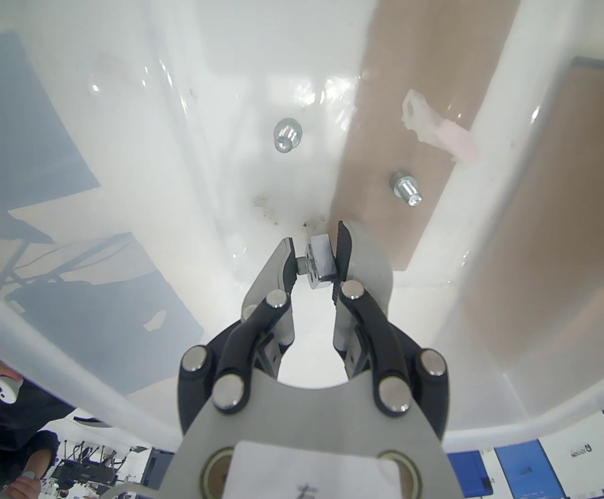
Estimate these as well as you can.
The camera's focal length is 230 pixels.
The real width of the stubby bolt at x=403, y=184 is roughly 1.2 cm.
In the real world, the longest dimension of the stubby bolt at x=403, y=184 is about 2.0 cm.
